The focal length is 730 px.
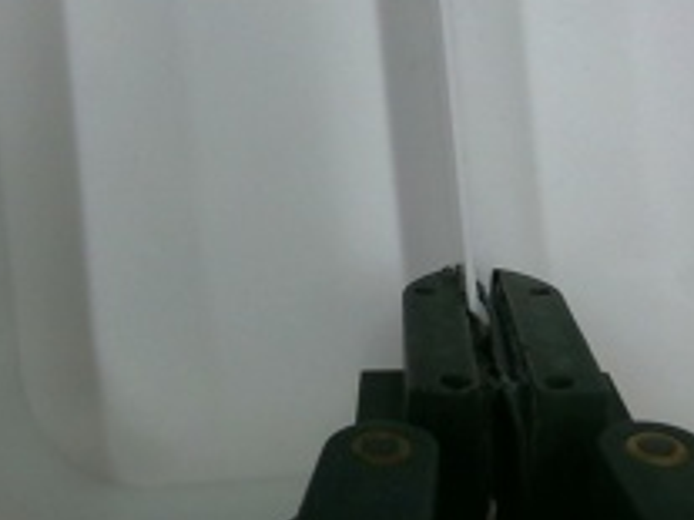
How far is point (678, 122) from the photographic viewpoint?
0.610 ft

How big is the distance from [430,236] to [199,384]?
7.2cm

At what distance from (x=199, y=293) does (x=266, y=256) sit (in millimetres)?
20

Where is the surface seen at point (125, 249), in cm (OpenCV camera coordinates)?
(-5.8, -0.3, 19.9)

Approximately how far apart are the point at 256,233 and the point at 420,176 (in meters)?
0.046

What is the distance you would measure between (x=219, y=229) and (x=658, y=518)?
15.2cm

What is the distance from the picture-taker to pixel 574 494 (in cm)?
7.8

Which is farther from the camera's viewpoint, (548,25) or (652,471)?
(548,25)

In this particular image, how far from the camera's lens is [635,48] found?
18.8cm

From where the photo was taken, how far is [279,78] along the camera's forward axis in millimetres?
196

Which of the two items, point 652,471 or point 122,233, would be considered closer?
point 652,471

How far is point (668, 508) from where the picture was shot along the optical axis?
0.202ft

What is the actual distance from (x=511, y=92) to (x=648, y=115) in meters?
0.037

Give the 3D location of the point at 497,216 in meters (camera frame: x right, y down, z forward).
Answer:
(0.040, -0.011, 0.189)

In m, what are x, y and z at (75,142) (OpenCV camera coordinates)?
(-0.071, -0.031, 0.201)

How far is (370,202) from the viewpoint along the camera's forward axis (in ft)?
0.628

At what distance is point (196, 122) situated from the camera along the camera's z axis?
7.82 inches

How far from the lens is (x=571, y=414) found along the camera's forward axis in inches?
3.06

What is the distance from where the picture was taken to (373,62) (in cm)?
19.3

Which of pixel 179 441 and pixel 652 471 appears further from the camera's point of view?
pixel 179 441

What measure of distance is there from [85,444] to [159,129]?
0.084 metres
